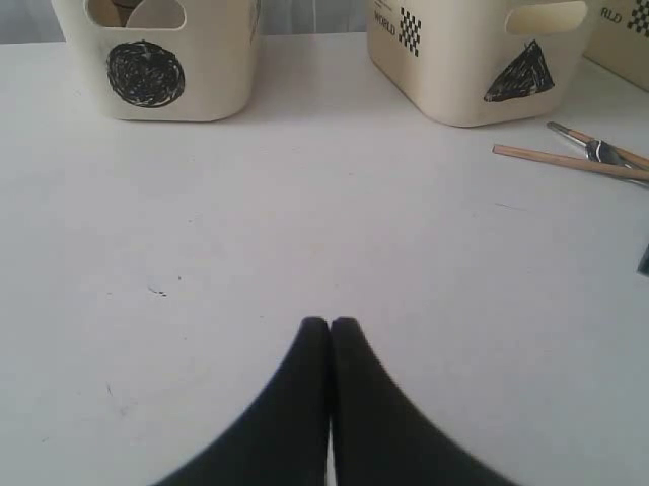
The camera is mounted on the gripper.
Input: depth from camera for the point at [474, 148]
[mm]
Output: 460
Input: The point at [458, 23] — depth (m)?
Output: 0.416
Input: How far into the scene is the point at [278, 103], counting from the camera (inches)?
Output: 20.6
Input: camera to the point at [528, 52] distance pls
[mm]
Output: 438
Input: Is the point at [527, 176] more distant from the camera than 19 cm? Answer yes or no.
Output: yes
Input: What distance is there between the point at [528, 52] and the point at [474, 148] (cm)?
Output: 9.2
